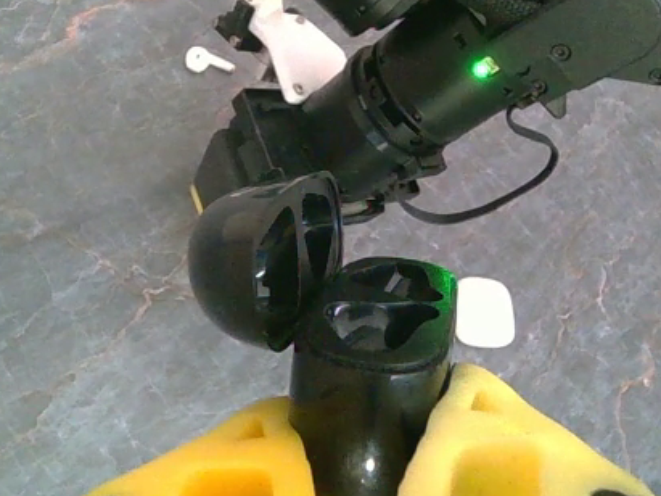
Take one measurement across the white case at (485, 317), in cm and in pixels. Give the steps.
True size: about 4.5 cm
Edges: (485, 277), (485, 347)
Apparent size = 347 - 277 = 70 px
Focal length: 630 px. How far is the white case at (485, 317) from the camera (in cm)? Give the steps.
Distance = focal length * true size / apparent size = 630 * 4.5 / 70 = 40.5 cm
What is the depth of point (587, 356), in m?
0.453
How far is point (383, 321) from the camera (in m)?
0.090
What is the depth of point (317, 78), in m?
0.320
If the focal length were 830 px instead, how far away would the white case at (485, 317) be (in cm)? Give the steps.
Distance = focal length * true size / apparent size = 830 * 4.5 / 70 = 53.4 cm
